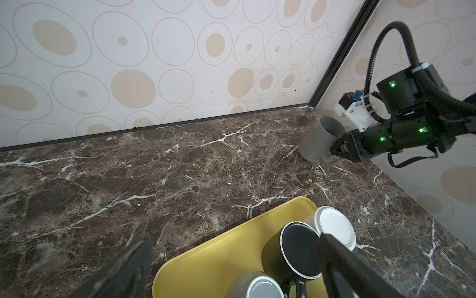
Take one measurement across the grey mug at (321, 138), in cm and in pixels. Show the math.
Real span ≈ 12.3 cm
Edges: (318, 160), (325, 116)
Apparent span = √((325 − 318)² + (160 − 116)²) = 45 px
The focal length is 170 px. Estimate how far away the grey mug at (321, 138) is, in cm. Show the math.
Depth = focal length × real span / apparent span = 170 × 12.3 / 45 = 46.5 cm
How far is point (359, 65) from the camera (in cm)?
65.2
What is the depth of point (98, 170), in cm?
38.9
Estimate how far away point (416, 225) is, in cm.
46.1
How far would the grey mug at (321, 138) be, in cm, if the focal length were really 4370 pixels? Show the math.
Depth = focal length × real span / apparent span = 4370 × 12.3 / 45 = 1194.5 cm
